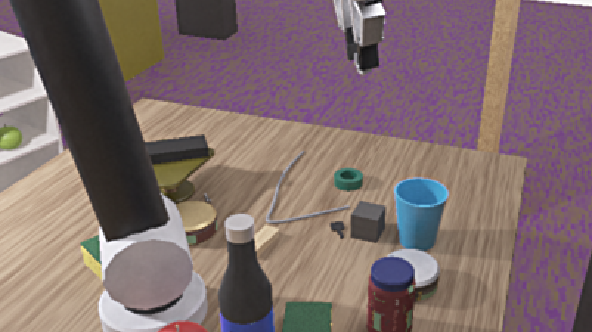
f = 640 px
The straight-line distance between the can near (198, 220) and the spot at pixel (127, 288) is 0.247 metres.
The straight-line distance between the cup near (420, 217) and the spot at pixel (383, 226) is 0.098 metres.
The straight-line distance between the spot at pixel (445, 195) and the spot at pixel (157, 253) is 0.444 metres.
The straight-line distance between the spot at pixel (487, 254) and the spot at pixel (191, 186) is 0.536 metres.
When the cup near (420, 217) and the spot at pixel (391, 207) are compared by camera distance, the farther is the spot at pixel (391, 207).
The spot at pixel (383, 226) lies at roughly 1.046 metres from the camera.
